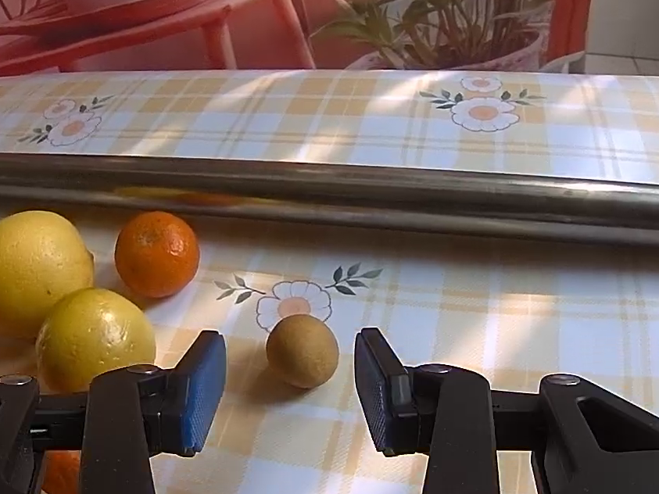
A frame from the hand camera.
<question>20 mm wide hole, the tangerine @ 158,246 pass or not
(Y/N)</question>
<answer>N</answer>
